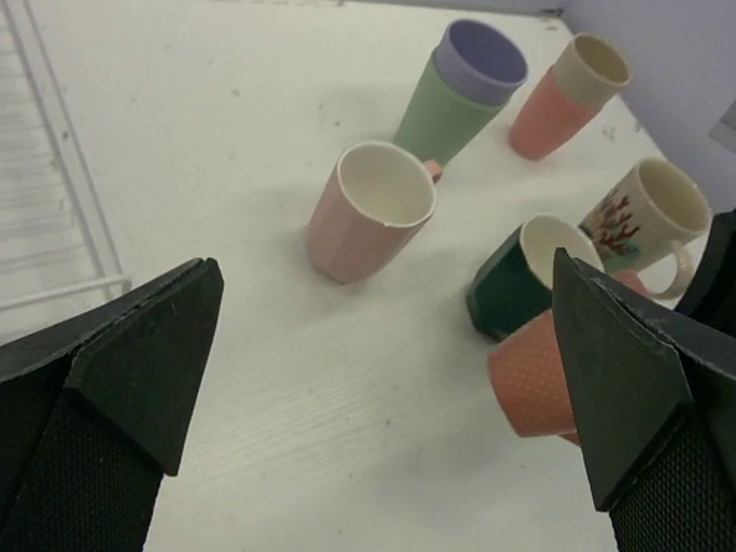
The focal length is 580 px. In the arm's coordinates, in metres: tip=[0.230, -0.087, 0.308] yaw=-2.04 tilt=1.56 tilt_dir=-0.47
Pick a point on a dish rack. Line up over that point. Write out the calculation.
Dish rack: pixel (24, 256)
Going straight down, the gripper lands at: (198, 532)
Error right in the picture ≈ -0.159 m
Error up in the picture ≈ 0.159 m
Picture right, in the arm's axes = (cos(yaw), sin(yaw)) = (cos(-2.04), sin(-2.04)) = (-0.452, -0.892)
Picture up, in the arm's axes = (-sin(yaw), cos(yaw)) = (0.892, -0.452)
Move = error right × picture right + error up × picture up = -0.159 × (-0.452, -0.892) + 0.159 × (0.892, -0.452) = (0.214, 0.070) m
New position = tip + move = (0.230, -0.087) + (0.214, 0.070) = (0.444, -0.017) m
Distance to move = √(0.214² + 0.070²) = 0.225 m
Lined up before moving (within 0.02 m)? 0.225 ≥ 0.02, so no
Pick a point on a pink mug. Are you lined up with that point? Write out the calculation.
Pink mug: pixel (367, 221)
Going straight down, the gripper lands at: (198, 532)
Error right in the picture ≈ 0.060 m
Error up in the picture ≈ 0.185 m
Picture right, in the arm's axes = (cos(yaw), sin(yaw)) = (cos(-2.04), sin(-2.04)) = (-0.452, -0.892)
Picture up, in the arm's axes = (-sin(yaw), cos(yaw)) = (0.892, -0.452)
Move = error right × picture right + error up × picture up = 0.060 × (-0.452, -0.892) + 0.185 × (0.892, -0.452) = (0.138, -0.137) m
New position = tip + move = (0.230, -0.087) + (0.138, -0.137) = (0.368, -0.224) m
Distance to move = √(0.138² + (-0.137)²) = 0.194 m
Lined up (within 0.02 m)? 0.194 ≥ 0.02, so no
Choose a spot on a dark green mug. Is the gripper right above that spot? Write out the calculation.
Dark green mug: pixel (511, 287)
Going straight down, the gripper lands at: (198, 532)
Error right in the picture ≈ 0.198 m
Error up in the picture ≈ 0.182 m
Picture right, in the arm's axes = (cos(yaw), sin(yaw)) = (cos(-2.04), sin(-2.04)) = (-0.452, -0.892)
Picture up, in the arm's axes = (-sin(yaw), cos(yaw)) = (0.892, -0.452)
Move = error right × picture right + error up × picture up = 0.198 × (-0.452, -0.892) + 0.182 × (0.892, -0.452) = (0.073, -0.259) m
New position = tip + move = (0.230, -0.087) + (0.073, -0.259) = (0.303, -0.346) m
Distance to move = √(0.073² + (-0.259)²) = 0.269 m
Lined up (within 0.02 m)? 0.269 ≥ 0.02, so no
